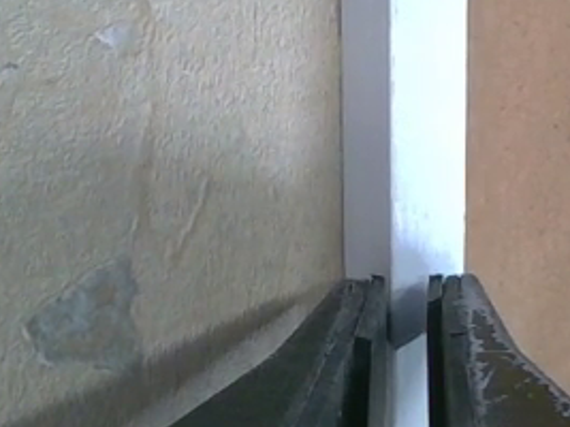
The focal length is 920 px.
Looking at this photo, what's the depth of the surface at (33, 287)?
13.7 centimeters
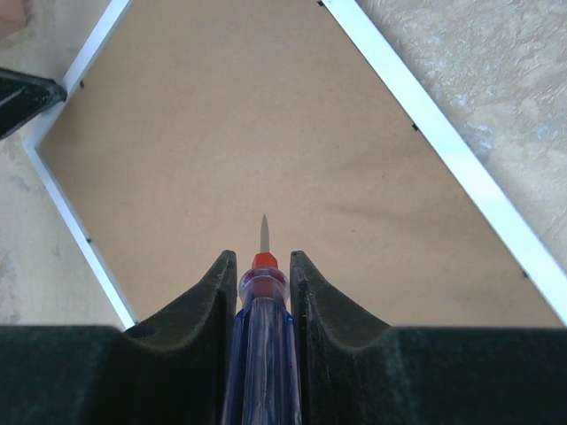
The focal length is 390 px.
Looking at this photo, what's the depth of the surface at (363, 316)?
8.5 centimeters
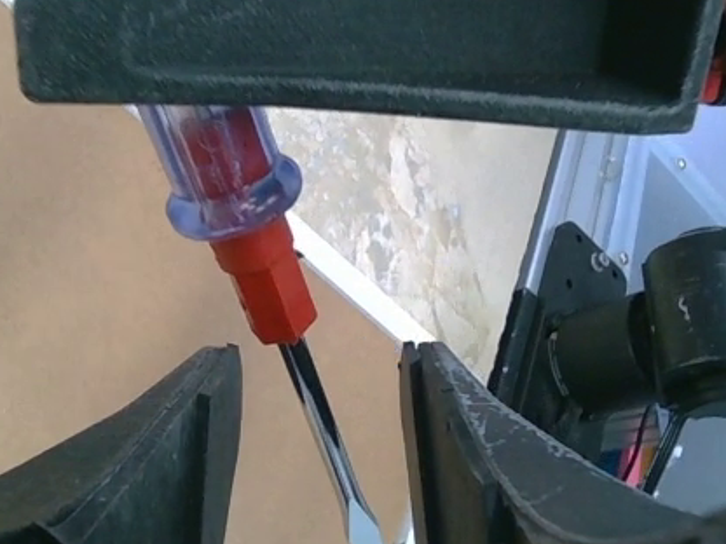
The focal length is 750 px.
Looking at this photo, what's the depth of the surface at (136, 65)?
8.4 centimeters
